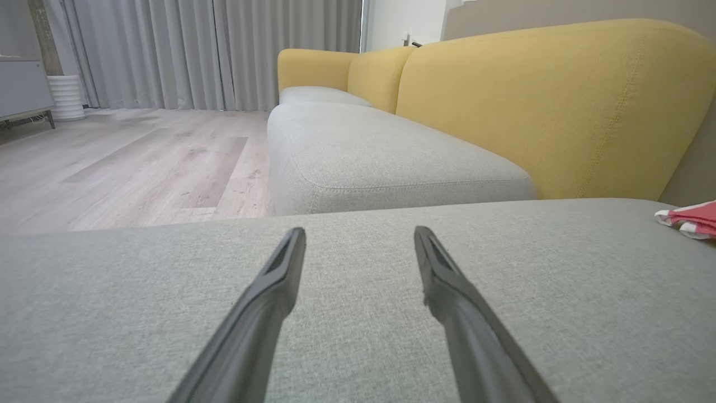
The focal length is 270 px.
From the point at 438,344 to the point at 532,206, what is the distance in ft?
1.007

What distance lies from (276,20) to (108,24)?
5.344ft

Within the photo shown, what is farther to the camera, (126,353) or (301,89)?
(301,89)

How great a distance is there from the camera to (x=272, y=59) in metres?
3.049

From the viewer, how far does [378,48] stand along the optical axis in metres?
2.602

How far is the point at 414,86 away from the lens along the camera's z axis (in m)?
1.309

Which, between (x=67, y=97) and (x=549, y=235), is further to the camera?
(x=67, y=97)

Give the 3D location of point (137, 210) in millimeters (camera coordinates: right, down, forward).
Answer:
(-825, -11, 1003)

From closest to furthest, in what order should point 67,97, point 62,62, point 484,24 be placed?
1. point 484,24
2. point 67,97
3. point 62,62

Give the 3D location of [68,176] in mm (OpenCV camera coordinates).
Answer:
(-1353, -176, 1219)

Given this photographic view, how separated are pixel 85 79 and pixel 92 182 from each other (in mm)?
2496

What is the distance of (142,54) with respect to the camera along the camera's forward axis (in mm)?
2713

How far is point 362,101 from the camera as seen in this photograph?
1799 millimetres

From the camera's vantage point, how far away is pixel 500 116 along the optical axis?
30.80 inches

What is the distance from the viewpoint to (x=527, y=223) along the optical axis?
294mm

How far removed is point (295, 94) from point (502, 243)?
6.214 ft

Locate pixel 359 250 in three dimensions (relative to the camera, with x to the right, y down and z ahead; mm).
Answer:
(2, 30, 225)

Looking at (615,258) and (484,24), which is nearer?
(615,258)

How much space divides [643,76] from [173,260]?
79.3 cm

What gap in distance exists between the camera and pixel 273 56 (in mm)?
3041

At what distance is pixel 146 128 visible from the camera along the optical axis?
2.113m

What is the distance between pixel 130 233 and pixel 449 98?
41.87 inches

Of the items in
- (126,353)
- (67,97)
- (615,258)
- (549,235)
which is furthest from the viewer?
(67,97)
